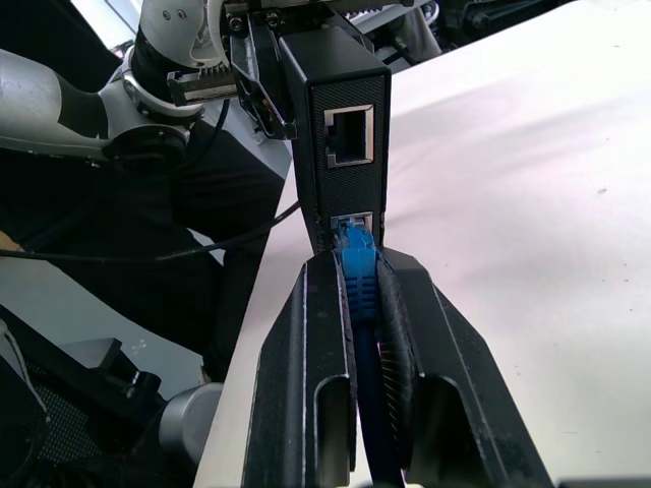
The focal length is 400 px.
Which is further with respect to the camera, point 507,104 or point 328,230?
point 507,104

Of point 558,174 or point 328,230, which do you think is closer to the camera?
point 328,230

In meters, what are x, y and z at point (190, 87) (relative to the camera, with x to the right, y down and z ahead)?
(-0.069, -0.083, 0.212)

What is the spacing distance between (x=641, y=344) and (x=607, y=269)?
0.04 metres

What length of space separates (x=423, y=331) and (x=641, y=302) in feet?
0.57

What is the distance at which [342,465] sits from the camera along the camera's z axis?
0.06 m

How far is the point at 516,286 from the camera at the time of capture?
220 millimetres

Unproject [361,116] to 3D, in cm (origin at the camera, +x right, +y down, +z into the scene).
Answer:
(1.0, -3.0, 9.4)

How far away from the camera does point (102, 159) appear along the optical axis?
300 mm

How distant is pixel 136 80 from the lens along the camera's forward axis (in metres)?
0.26

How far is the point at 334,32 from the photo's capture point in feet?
0.36

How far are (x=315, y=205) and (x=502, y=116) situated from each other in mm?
301

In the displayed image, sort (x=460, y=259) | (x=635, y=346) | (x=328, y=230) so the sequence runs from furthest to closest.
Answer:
(x=460, y=259)
(x=635, y=346)
(x=328, y=230)

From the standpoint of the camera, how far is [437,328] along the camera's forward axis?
0.07 metres

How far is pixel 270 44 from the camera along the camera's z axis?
0.12 metres

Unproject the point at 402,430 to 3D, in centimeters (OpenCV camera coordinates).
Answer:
(1.4, 3.1, 6.6)

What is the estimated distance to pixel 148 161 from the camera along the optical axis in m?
0.31

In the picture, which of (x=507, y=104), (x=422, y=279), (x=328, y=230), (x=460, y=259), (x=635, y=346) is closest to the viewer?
(x=422, y=279)

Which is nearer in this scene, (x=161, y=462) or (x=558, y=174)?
(x=558, y=174)

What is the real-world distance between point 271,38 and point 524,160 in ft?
0.77

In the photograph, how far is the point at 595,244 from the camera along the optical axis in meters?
0.21

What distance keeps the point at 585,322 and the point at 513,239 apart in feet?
0.23
